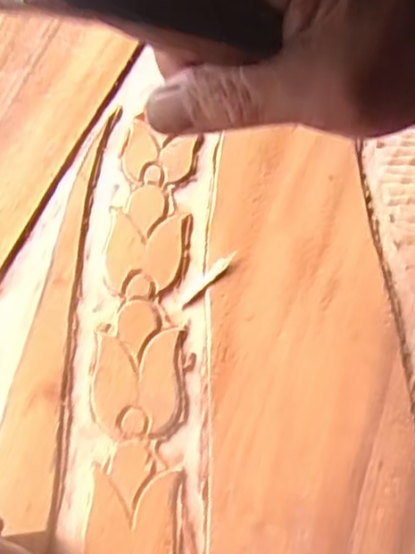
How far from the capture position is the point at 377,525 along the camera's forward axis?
0.395 meters

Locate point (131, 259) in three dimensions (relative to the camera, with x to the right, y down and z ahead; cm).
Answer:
(-5.1, -1.2, 48.0)

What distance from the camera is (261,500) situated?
40.1cm

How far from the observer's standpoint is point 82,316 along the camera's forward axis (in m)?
0.463

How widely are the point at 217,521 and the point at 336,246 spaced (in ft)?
0.641

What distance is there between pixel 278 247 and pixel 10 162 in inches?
8.07

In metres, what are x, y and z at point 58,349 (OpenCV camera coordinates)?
(-0.094, 0.046, 0.449)

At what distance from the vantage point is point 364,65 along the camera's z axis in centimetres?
22.7

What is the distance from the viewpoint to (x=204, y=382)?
17.31 inches

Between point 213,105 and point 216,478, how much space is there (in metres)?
0.244

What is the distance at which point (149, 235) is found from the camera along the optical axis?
1.601 feet

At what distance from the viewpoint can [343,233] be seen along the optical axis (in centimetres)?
47.8

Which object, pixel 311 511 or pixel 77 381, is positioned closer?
pixel 311 511

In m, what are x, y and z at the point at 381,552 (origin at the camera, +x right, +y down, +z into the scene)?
(0.098, 0.155, 0.389)

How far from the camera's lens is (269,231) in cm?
48.5

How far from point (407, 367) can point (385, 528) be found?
0.328ft

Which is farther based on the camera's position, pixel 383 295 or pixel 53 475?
pixel 383 295

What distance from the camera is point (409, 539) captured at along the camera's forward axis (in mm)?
392

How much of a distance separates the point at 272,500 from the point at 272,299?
130 mm

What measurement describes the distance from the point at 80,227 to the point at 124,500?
7.46 inches
